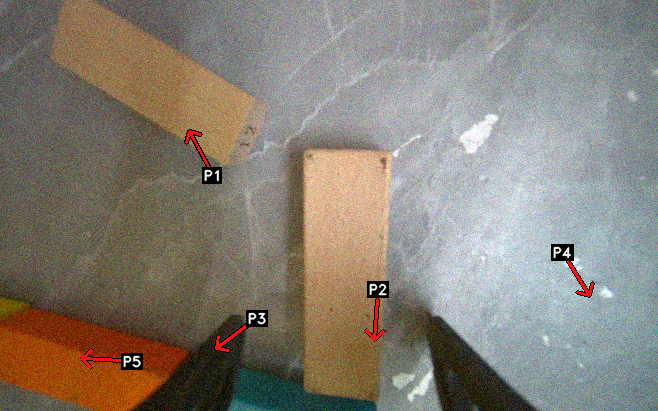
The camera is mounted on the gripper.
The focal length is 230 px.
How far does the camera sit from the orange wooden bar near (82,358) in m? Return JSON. {"result_m": 0.102}
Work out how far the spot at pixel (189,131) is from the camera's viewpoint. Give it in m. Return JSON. {"result_m": 0.081}
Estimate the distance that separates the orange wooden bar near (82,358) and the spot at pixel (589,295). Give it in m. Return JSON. {"result_m": 0.212}
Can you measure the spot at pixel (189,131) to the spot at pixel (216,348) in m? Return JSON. {"result_m": 0.071}
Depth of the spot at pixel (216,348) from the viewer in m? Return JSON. {"result_m": 0.077}
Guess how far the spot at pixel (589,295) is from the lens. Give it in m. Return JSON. {"result_m": 0.087}
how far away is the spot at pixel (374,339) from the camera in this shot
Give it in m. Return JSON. {"result_m": 0.084}
